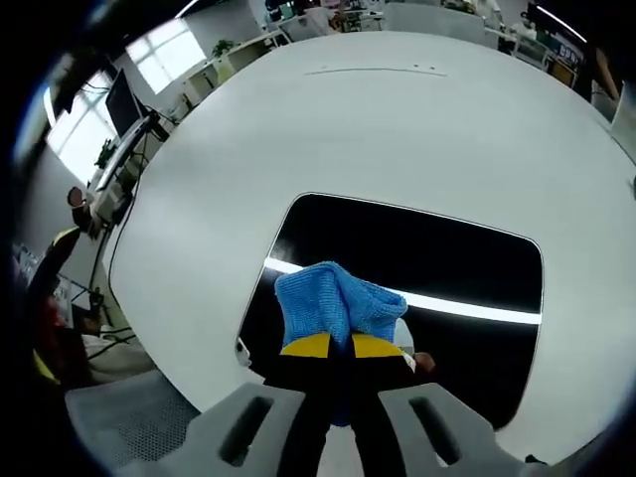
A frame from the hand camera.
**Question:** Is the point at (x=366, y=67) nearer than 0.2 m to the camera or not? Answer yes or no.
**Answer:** No.

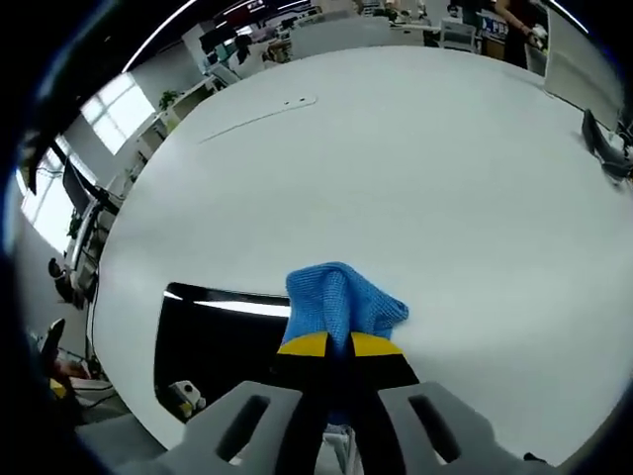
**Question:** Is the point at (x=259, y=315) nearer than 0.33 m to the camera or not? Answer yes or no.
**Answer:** Yes.

